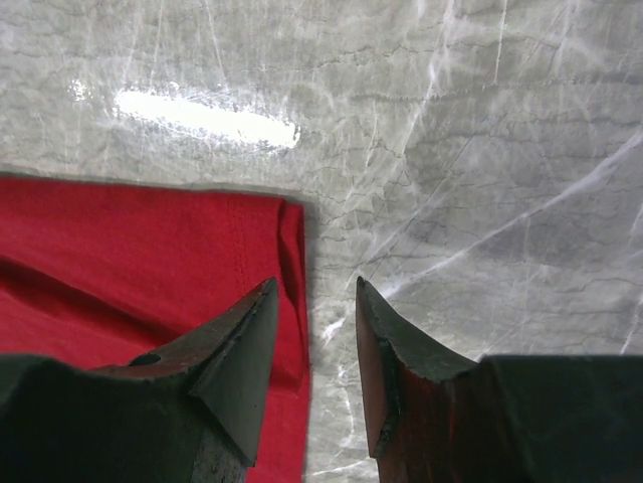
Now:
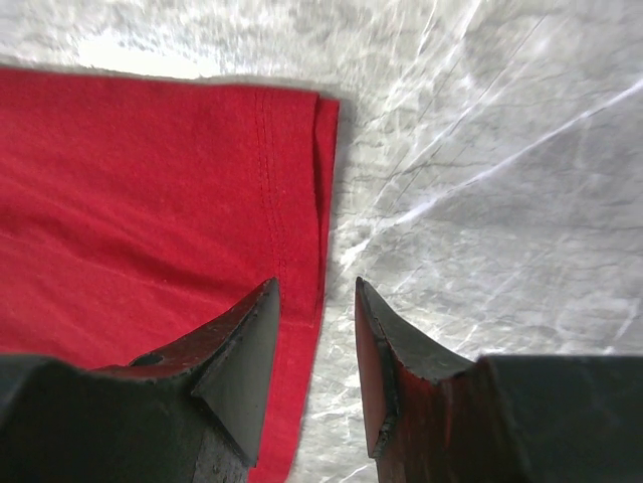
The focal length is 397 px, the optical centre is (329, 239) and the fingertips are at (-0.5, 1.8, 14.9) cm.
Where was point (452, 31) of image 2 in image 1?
[393, 149]
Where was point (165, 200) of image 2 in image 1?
[158, 288]
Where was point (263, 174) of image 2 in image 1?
[240, 267]
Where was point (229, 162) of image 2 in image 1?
[210, 257]
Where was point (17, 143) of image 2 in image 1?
[36, 239]
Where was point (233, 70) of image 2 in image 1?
[211, 179]
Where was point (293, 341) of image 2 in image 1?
[286, 405]
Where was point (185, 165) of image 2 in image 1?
[173, 259]
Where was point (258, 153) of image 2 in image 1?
[234, 250]
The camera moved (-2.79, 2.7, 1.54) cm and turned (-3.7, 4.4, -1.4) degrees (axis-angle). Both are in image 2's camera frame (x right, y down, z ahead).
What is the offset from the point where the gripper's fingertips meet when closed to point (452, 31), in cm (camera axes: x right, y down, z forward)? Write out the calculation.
Same point in image 1: (393, 149)
Lens distortion: small
With the camera's turn undone = (393, 149) rotated by (3.7, -4.4, 1.4) degrees = (365, 124)
Disparity in y = 124 - 31 = 93 px
Pixels from centre = 124 - 239 = -115 px
Depth = (focal length * move down - pixels from centre * move ahead) / disparity = (397 * 2.7 - (-115) * 1.54) / 93 = (1071.9 - (-177.1)) / 93 = 1249 / 93 = 13.4 cm
Right of the camera = (x - centre x) * depth / focal length = (452 - 329) * 13.4 / 397 = 4.2 cm
Down from the camera = (y - centre y) * depth / focal length = (31 - 239) * 13.4 / 397 = -7.0 cm
Offset = (right, down, depth) - fingertips = (4.2, -7.0, 13.4) - (-0.5, 1.8, 14.9) = (4.7, -8.8, -1.5) cm
Is that point where the fingertips would close? no
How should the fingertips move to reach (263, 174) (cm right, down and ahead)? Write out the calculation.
Same point in image 1: (240, 267)
Lens distortion: small
With the camera's turn undone = (240, 267) rotated by (3.7, -4.4, 1.4) degrees = (207, 239)
Disparity in y = 239 - 174 = 65 px
Pixels from centre = 239 - 239 = 0 px
Depth = (focal length * move down - pixels from centre * move ahead) / disparity = (397 * 2.7 - 0 * 1.54) / 65 = (1071.9 - 0) / 65 = 1071.9 / 65 = 16.5 cm
Right of the camera = (x - centre x) * depth / focal length = (263 - 329) * 16.5 / 397 = -2.7 cm
Down from the camera = (y - centre y) * depth / focal length = (174 - 239) * 16.5 / 397 = -2.7 cm
Offset = (right, down, depth) - fingertips = (-2.7, -2.7, 16.5) - (-0.5, 1.8, 14.9) = (-2.2, -4.5, 1.6) cm
Is that point where the fingertips would close? no
